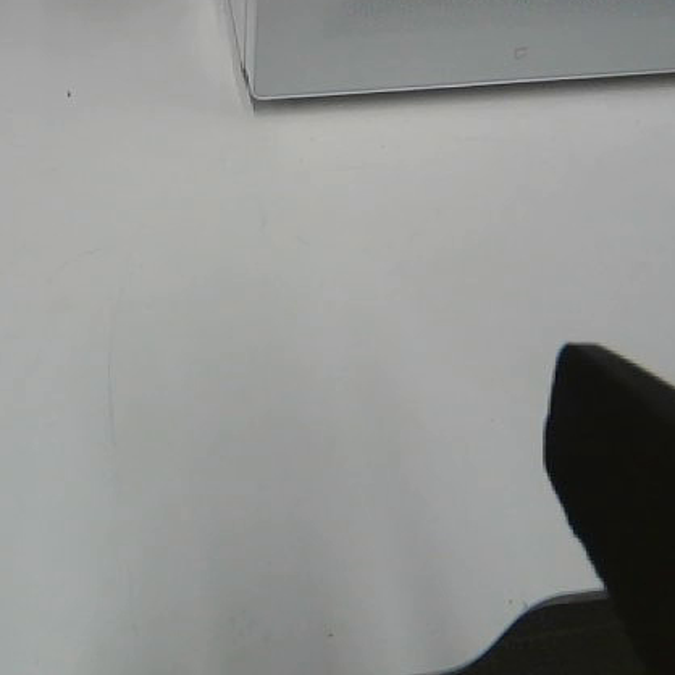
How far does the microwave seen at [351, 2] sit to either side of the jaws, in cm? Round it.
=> 7 centimetres right
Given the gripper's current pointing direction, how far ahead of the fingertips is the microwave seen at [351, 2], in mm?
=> ~397 millimetres
